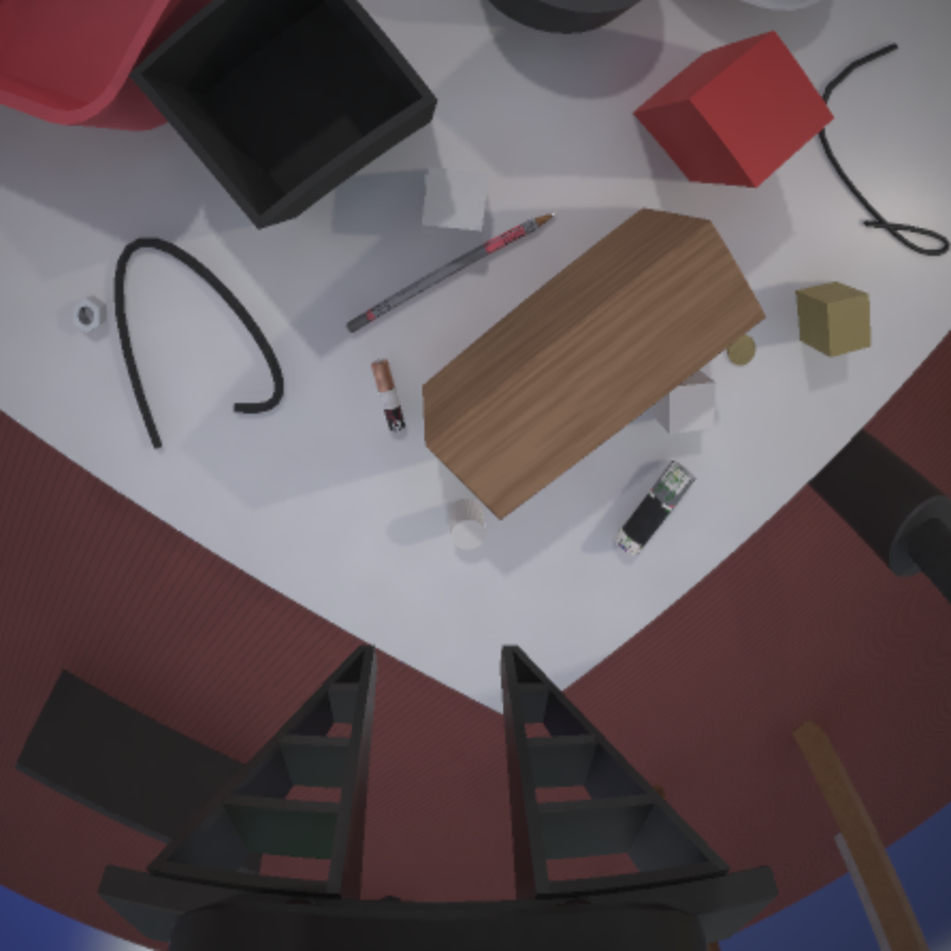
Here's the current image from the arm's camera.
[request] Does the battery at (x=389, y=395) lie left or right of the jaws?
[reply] left
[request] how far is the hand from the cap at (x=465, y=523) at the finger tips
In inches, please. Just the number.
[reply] 10
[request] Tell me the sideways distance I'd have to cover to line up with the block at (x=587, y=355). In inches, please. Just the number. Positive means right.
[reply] 3
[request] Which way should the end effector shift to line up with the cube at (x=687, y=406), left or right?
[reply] right
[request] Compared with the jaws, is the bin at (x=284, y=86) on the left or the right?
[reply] left
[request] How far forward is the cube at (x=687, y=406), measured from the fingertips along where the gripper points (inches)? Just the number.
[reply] 9
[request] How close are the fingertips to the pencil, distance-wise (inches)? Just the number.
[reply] 10
